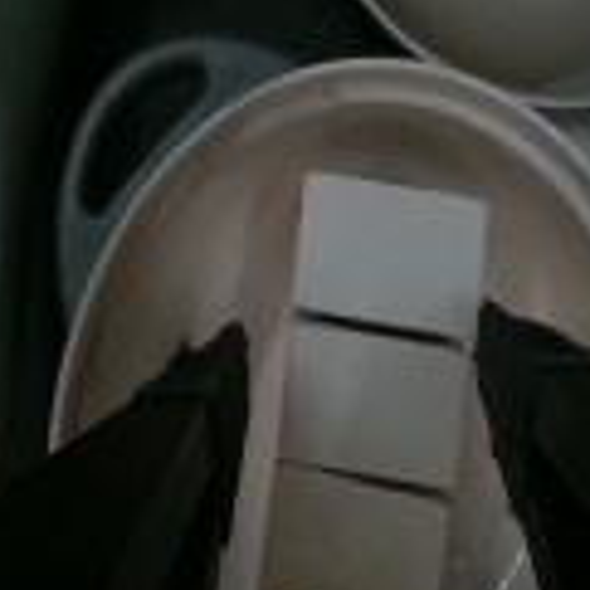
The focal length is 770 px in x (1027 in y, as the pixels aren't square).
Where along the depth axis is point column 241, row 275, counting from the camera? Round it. 17cm.
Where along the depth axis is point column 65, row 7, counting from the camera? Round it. 17cm.
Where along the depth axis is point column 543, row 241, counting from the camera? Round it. 16cm.
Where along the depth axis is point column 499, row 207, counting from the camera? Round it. 16cm.
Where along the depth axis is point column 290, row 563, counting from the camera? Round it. 16cm.
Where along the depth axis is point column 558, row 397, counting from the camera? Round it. 11cm.
